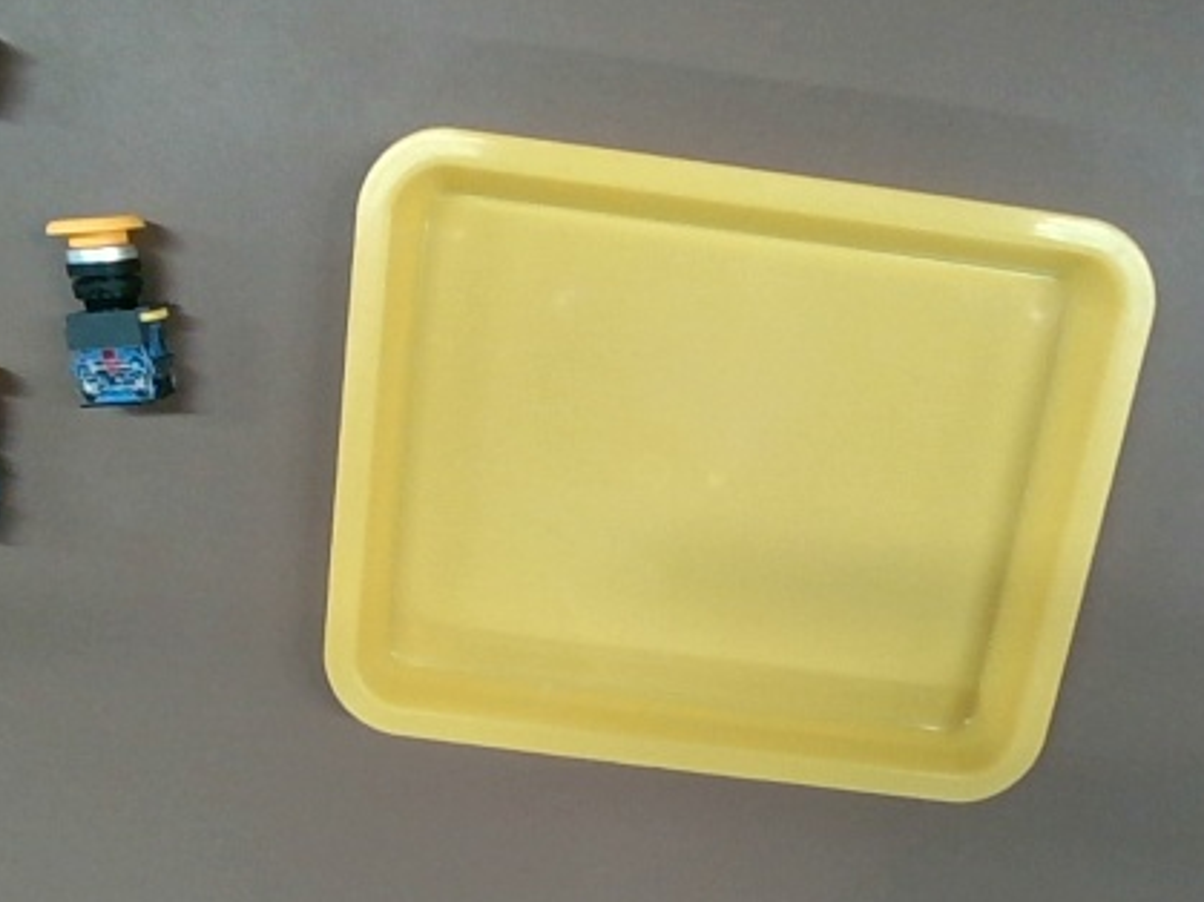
Input: width of the yellow tray at pixel (409,449)?
Options: 212 mm | 519 mm | 813 mm | 332 mm
Output: 332 mm
Input: How far is the yellow tray at pixel (409,449) from where the picture was taken?
Options: 505 mm | 888 mm | 287 mm
Output: 505 mm
